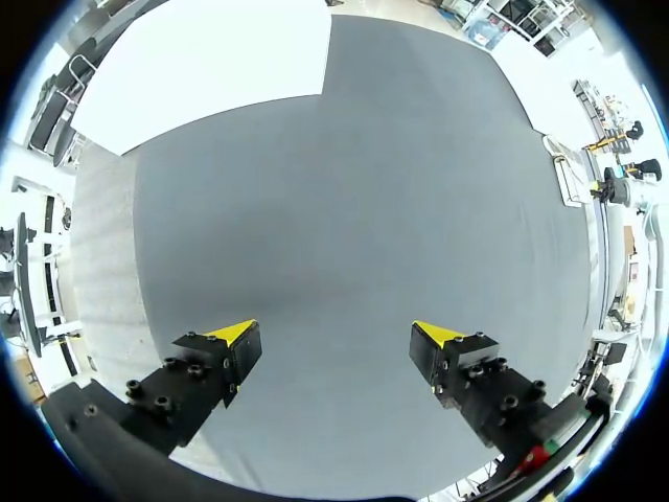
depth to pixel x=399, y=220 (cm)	28.2
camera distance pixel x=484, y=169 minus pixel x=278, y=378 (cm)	5.4
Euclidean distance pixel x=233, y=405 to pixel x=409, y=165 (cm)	43.7
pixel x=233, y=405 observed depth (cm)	24.2
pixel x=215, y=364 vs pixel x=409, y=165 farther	pixel x=409, y=165
